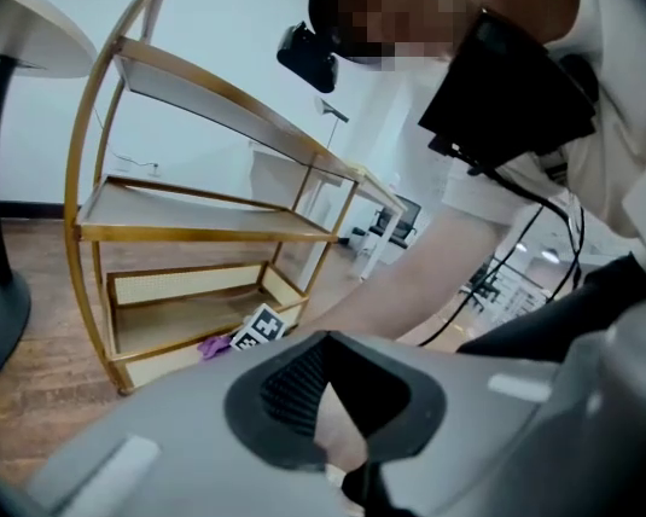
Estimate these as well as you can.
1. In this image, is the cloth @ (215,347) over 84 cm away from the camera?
no
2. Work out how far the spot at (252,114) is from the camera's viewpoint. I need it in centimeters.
19.3 cm
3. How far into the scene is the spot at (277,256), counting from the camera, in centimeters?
78.9 cm
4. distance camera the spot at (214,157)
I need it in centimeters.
98.8 cm
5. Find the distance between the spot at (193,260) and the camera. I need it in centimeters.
83.9 cm
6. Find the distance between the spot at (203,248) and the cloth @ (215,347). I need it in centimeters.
81.4 cm
